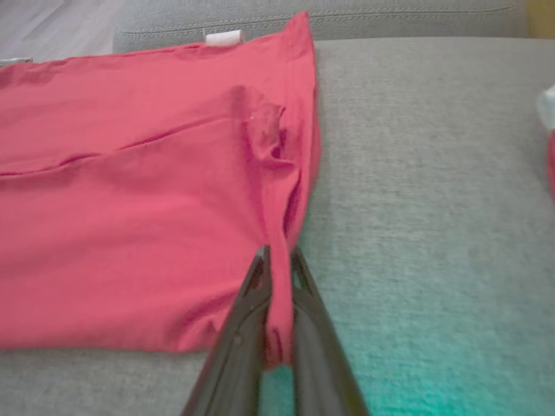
[INFO] pixel 41,399 depth (cm): 8.1
[INFO] range pixel 364,309 to pixel 36,16 (cm): 211.0
[INFO] depth offset pixel 38,19 relative to pixel 364,309 (cm): 132.8
[INFO] nearer to lens (pixel 36,16 / pixel 13,296): pixel 13,296
[INFO] closer to viewer pixel 463,273 vs pixel 498,81: pixel 463,273
